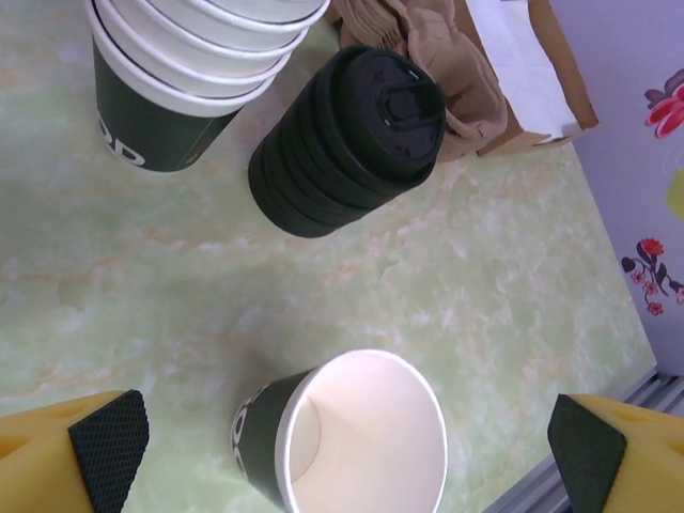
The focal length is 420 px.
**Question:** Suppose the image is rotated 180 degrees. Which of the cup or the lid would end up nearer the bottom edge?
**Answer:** the lid

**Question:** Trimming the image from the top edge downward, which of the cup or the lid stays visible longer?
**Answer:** the cup

